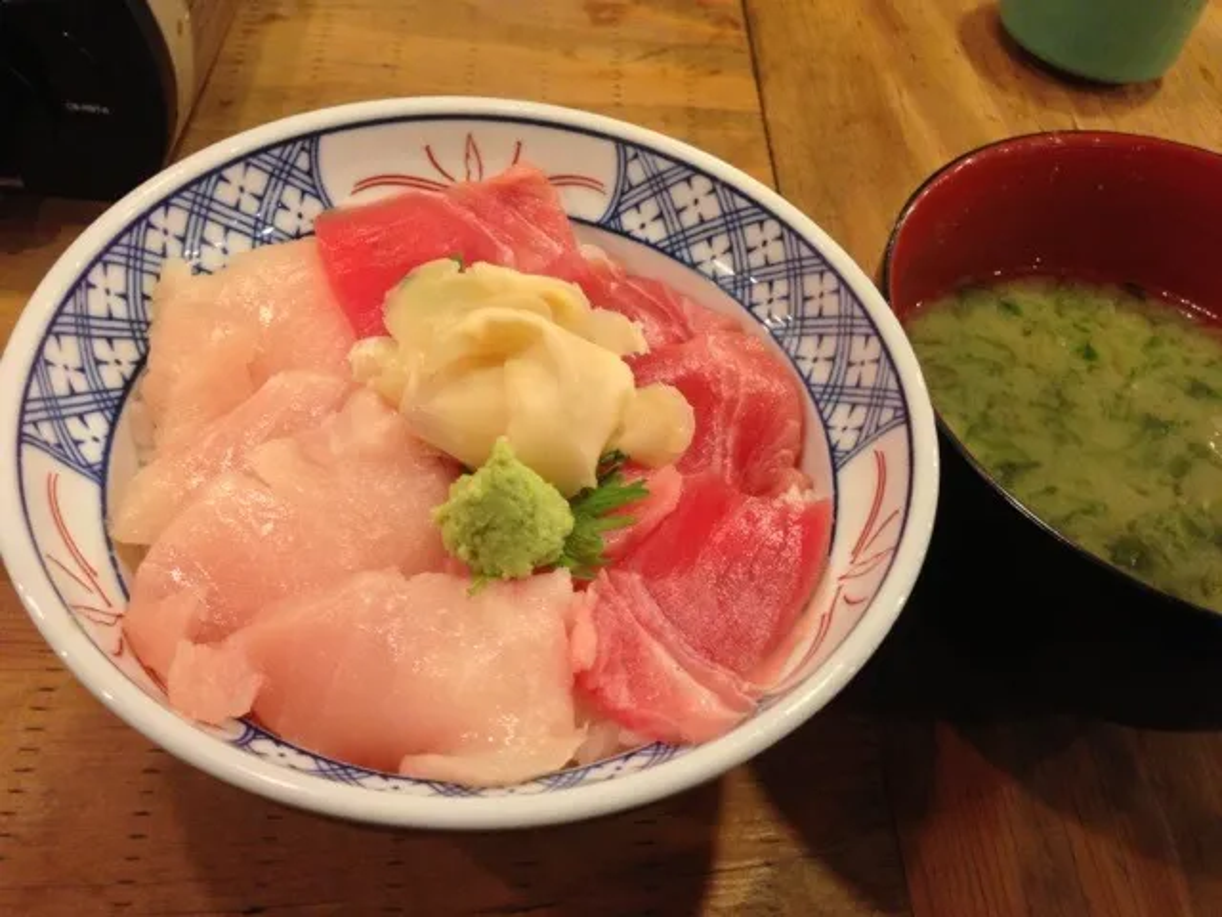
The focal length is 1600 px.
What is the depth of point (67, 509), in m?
0.29
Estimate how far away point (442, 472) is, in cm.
30.7
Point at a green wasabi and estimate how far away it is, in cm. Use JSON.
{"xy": [505, 518], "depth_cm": 28.3}
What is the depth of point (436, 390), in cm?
30.1
